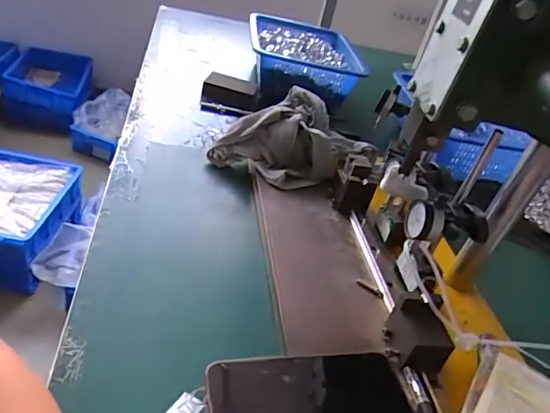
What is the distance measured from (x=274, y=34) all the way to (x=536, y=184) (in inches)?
28.47

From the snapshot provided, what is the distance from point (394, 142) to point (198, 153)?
0.31 meters

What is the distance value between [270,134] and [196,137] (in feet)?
0.51

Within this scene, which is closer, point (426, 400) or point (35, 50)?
point (426, 400)

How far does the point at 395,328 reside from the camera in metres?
0.45

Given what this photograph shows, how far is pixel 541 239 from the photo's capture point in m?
0.70

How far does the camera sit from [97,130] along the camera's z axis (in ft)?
6.76

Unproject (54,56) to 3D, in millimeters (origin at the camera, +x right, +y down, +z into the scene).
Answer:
(-1166, -793, 2507)

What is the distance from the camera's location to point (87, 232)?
1357 mm

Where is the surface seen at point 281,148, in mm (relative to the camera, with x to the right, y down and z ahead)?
(10, -83, 677)

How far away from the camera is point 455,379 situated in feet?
1.43

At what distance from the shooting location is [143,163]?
2.197 feet

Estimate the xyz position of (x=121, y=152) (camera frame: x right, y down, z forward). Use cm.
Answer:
(-21.8, -7.6, 67.4)

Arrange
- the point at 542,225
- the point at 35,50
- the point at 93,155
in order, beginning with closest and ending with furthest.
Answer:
the point at 542,225, the point at 93,155, the point at 35,50

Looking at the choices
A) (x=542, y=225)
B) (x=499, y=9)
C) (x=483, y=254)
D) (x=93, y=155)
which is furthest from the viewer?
(x=93, y=155)

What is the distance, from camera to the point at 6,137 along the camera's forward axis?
89.96 inches

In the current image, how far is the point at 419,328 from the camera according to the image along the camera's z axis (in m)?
0.44

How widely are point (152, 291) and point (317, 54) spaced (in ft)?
2.36

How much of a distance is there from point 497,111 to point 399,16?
1528 millimetres

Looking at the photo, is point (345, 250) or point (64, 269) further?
point (64, 269)

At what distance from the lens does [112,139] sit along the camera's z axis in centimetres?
200.0

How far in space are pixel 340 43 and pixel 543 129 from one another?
0.68 metres

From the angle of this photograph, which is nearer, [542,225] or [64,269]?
[542,225]
